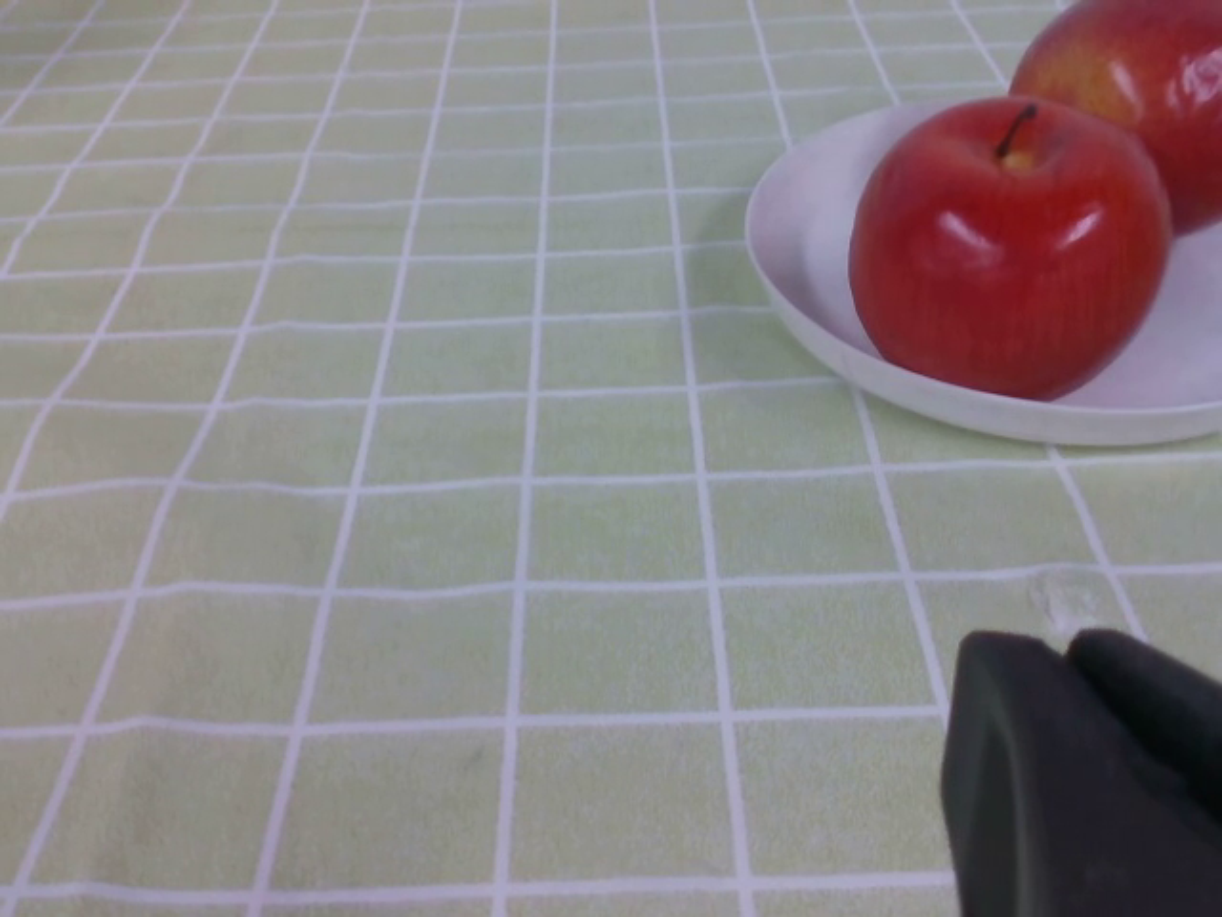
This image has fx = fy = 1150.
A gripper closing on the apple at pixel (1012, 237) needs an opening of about 3.1 inches.
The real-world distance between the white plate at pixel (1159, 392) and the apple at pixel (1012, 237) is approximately 3.2 inches.
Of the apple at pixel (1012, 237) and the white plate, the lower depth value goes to the apple.
